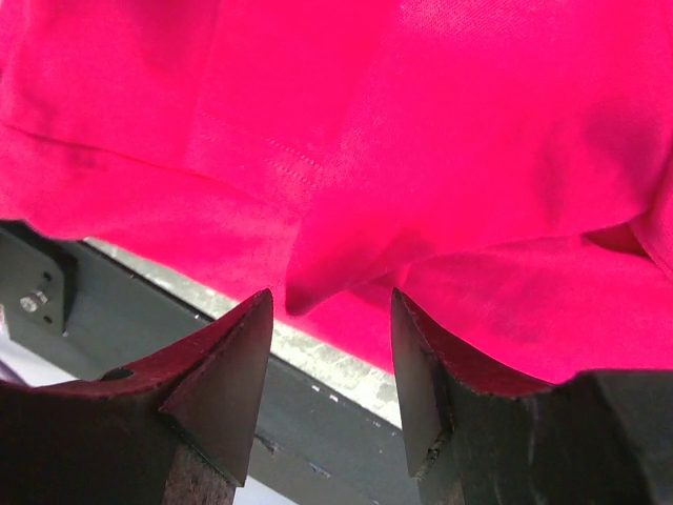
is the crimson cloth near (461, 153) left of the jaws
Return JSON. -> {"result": false}
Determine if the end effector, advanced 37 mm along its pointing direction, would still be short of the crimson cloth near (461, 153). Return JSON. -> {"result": false}
